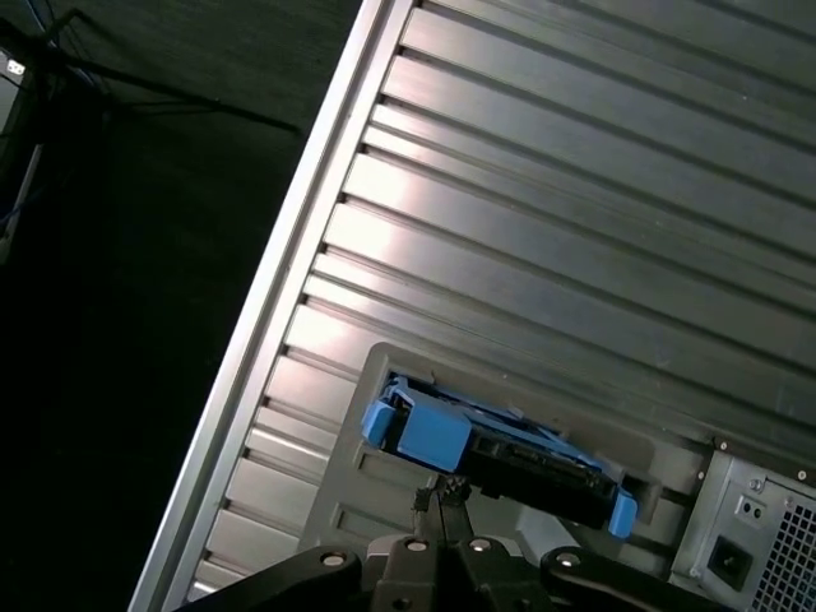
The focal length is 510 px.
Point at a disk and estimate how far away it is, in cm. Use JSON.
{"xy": [510, 453], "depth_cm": 21.0}
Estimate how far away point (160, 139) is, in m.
1.166
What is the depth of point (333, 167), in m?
0.367
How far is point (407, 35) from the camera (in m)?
0.370
